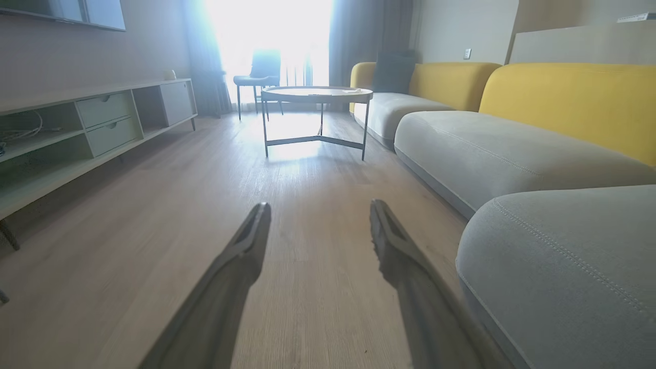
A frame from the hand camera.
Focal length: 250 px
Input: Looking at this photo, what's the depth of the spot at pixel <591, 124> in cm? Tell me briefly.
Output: Somewhere near 107 cm.
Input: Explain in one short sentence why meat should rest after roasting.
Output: Resting lets the juices settle back into the meat so it stays moist when cut.
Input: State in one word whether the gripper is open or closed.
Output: Open
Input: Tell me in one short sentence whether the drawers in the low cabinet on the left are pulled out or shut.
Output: The drawers in the low cabinet are shut.
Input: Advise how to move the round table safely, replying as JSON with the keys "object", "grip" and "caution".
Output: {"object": "round table", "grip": "hold the frame firmly on opposite sides", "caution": "clear the top first and lift rather than drag it to avoid scratching the floor"}
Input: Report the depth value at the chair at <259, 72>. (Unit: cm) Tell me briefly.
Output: It's about 272 cm away.
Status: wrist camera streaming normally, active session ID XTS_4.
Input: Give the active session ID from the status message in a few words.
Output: Session ID XTS_4
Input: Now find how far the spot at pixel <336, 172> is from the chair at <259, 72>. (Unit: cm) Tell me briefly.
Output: Around 179 cm.
